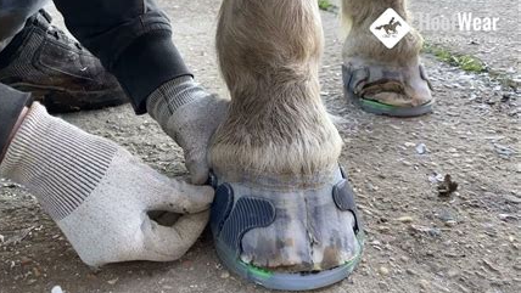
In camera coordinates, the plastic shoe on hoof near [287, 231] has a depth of 86.9 cm.
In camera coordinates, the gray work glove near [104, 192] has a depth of 86.5 cm.
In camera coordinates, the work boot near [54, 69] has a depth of 123.7 cm.
